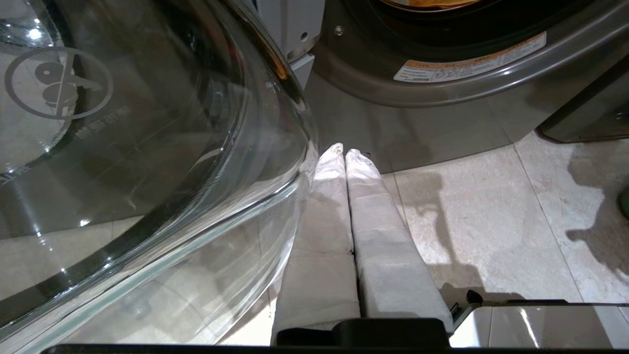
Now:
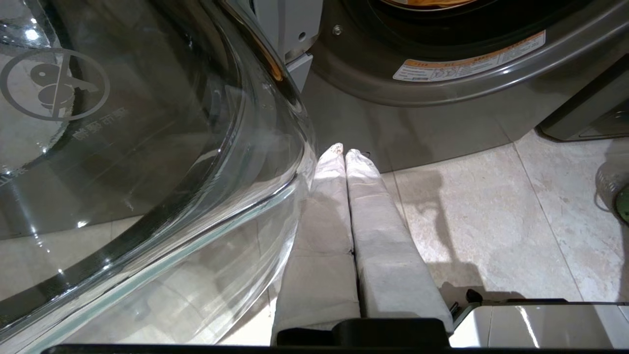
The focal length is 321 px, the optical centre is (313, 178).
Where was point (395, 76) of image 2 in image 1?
[396, 77]
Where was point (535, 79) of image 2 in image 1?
[536, 80]
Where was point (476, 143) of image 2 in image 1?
[477, 144]
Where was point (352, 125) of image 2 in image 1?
[352, 126]
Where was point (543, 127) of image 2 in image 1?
[543, 128]
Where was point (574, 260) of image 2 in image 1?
[574, 261]
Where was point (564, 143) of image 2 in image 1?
[564, 144]
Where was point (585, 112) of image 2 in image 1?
[586, 113]
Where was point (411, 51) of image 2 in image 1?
[412, 52]
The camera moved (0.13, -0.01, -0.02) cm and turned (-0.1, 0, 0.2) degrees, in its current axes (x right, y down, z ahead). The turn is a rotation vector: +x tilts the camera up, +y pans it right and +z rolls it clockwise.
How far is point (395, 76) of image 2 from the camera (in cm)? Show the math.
Same point in image 1: (396, 77)
Lens distortion: small
Corrected for the turn = (396, 77) rotated by (0.1, 0, -0.2) degrees = (396, 76)
Disparity in x = 396 − 395 = 1 px, too small to triangulate
Depth by eye ≈ 47.0 cm
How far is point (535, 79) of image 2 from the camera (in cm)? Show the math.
Same point in image 1: (536, 80)
Lens distortion: small
Corrected for the turn = (536, 80) rotated by (0.1, 0, -0.2) degrees = (536, 79)
Disparity in x = 536 − 535 = 1 px, too small to triangulate
Depth by eye ≈ 52.1 cm
